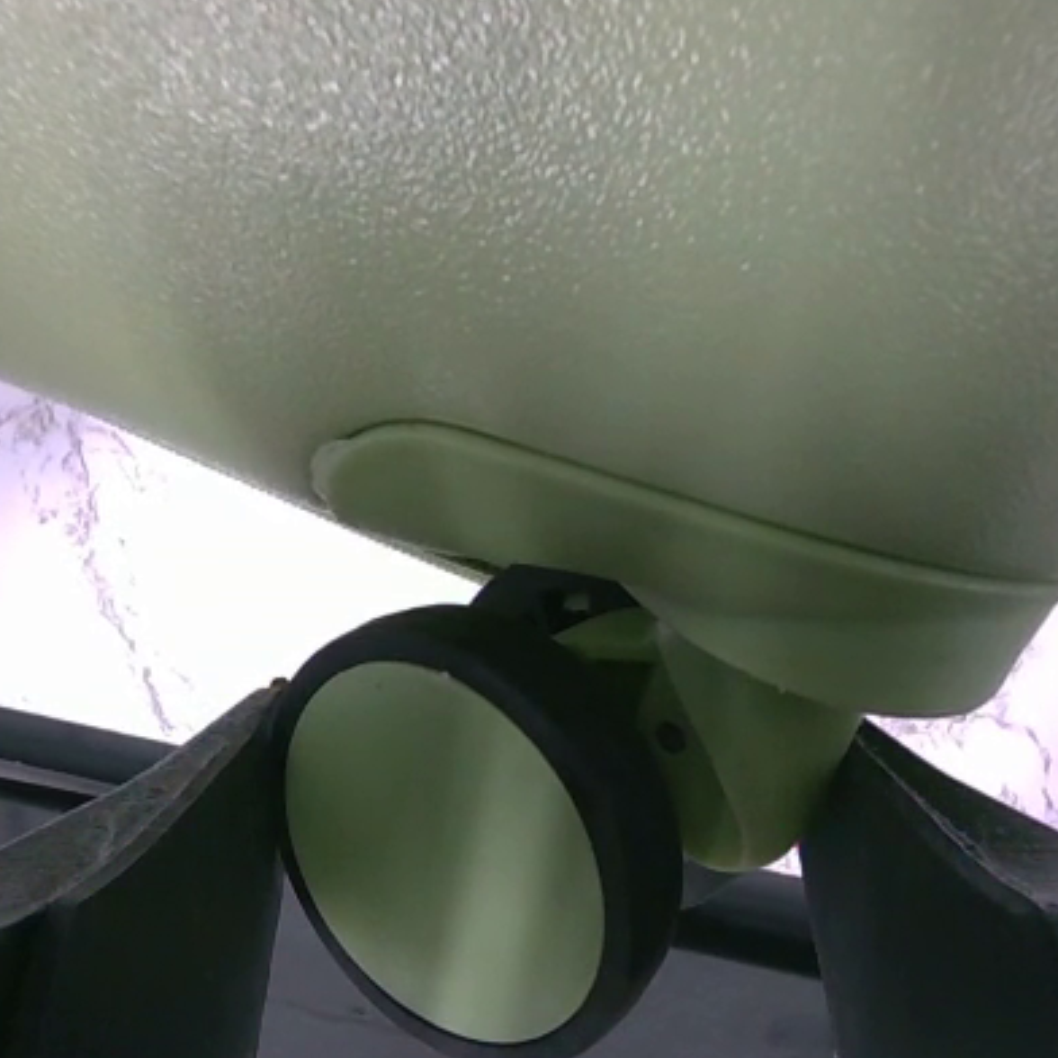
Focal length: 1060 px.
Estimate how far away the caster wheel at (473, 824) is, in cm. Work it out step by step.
True size ≈ 5.1 cm
Edge pixels: (356, 629), (601, 1036)
Apparent size = √((601 − 356)² + (1036 − 629)²) = 475 px
Depth = focal length × true size / apparent size = 1060 × 5.1 / 475 = 11.4 cm
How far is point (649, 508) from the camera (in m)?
0.08
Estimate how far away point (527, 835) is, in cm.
10.7
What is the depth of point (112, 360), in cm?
8.4
